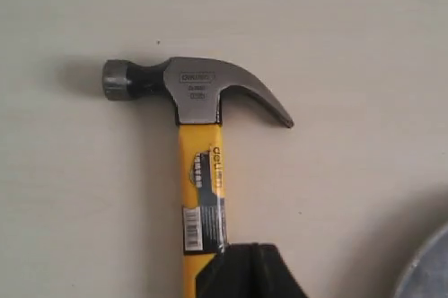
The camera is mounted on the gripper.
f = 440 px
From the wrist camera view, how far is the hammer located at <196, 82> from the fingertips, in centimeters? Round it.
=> 15 cm
